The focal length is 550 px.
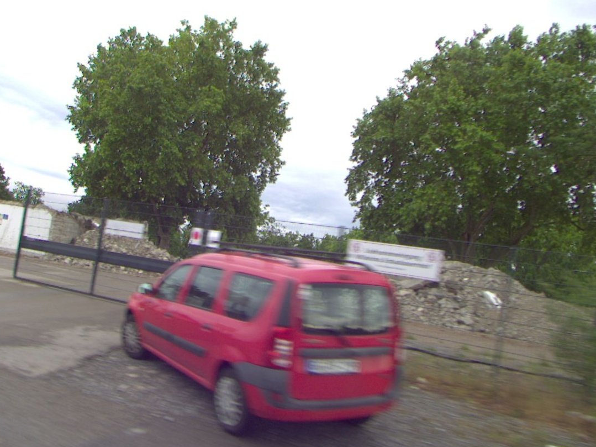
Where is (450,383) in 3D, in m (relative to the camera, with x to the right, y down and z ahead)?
(2.13, 2.17, 7.83)

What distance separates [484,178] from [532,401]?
30.6 m

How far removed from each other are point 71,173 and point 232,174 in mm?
16357

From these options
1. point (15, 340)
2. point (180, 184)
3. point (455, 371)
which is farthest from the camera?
point (180, 184)

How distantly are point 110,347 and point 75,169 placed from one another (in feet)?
156

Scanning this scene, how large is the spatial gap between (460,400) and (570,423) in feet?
4.04

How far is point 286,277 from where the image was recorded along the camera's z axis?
187 inches

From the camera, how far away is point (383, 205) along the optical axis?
41312 mm

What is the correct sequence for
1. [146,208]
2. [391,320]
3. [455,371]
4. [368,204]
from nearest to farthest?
[391,320] < [455,371] < [368,204] < [146,208]

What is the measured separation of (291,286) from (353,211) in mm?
37349

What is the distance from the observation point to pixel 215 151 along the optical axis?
52234 mm

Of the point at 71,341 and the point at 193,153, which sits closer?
the point at 71,341

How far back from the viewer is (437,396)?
7221 millimetres

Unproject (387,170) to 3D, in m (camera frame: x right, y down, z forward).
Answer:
(6.78, -3.88, 43.77)

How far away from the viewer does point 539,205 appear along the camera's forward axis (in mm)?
41672

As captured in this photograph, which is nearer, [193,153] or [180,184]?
[193,153]

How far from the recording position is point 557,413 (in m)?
7.05

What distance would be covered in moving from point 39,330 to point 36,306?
6.13 ft

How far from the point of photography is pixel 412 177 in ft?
133

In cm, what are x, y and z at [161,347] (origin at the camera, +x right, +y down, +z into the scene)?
(-166, 145, 640)

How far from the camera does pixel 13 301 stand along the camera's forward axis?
1000 cm

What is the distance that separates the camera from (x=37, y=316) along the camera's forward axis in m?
9.00

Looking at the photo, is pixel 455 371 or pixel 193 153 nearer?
pixel 455 371
